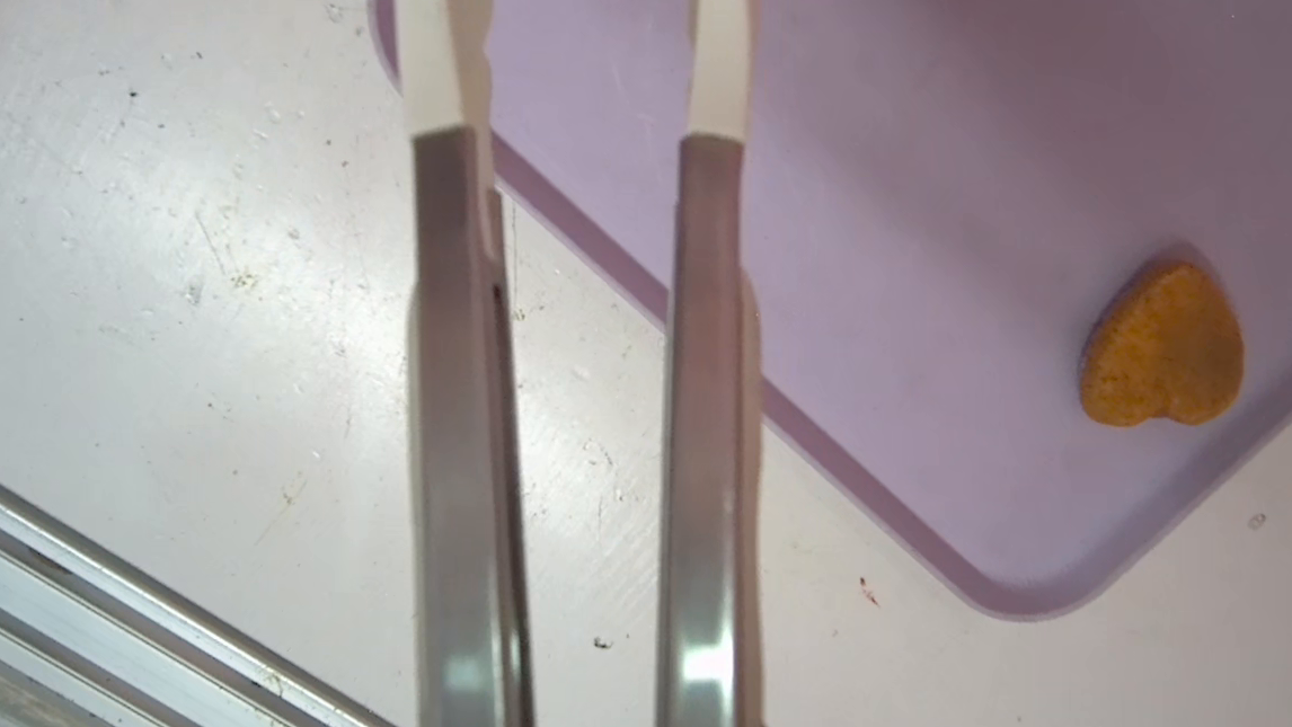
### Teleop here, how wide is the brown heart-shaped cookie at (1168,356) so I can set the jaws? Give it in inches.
1.9 in.

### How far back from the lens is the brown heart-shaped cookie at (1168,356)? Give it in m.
0.248 m.

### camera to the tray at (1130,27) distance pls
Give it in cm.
23.4 cm.

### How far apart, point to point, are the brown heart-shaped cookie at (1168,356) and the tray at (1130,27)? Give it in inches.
3.9 in.

